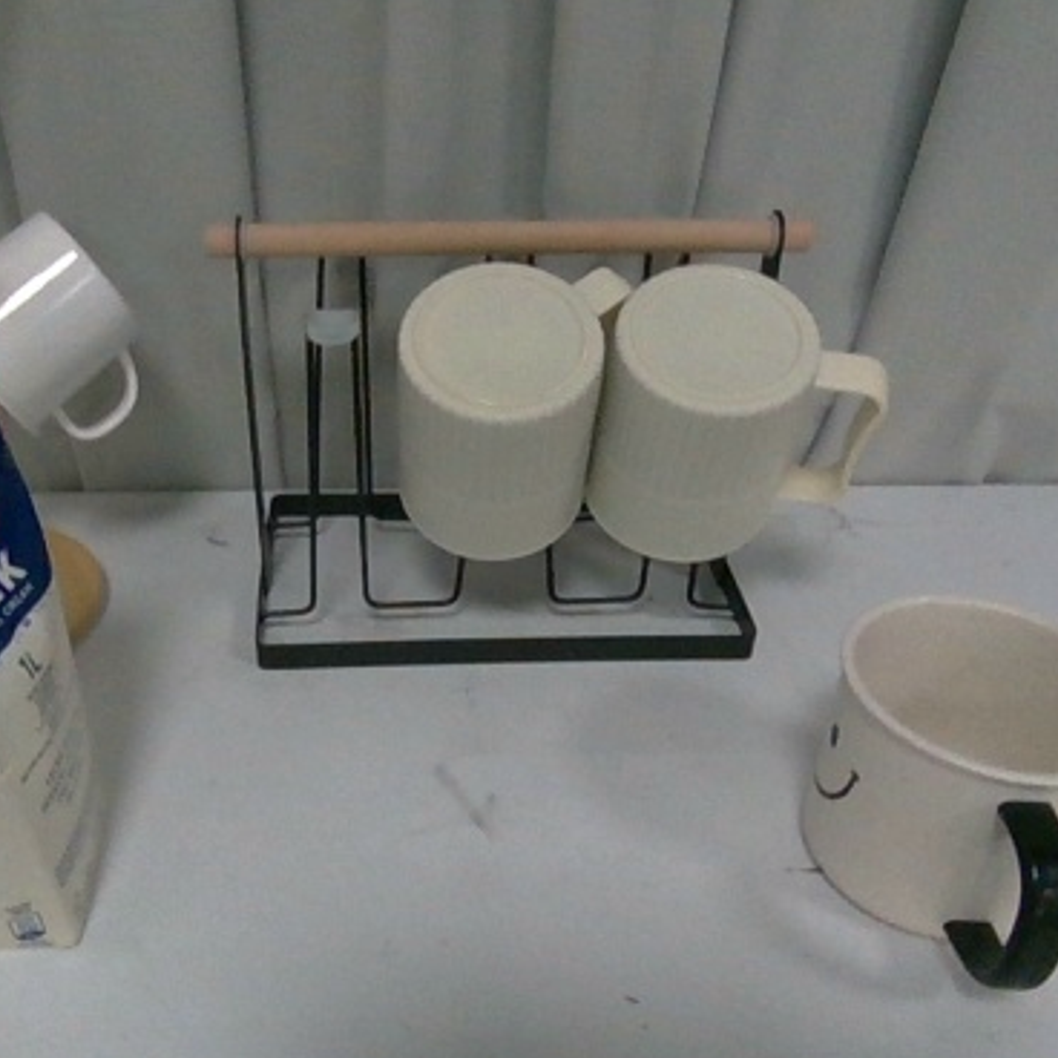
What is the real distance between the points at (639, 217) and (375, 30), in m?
0.143
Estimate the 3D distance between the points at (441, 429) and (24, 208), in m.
0.233
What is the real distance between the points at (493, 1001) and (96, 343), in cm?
31.1
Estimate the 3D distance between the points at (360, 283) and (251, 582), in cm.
15.5
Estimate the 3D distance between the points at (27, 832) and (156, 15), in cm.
32.3
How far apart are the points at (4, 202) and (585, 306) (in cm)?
26.9
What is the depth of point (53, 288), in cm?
47.0
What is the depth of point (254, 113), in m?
0.498
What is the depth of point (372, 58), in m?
0.481
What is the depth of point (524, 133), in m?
0.508
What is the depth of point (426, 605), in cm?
54.0
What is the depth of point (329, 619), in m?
0.536
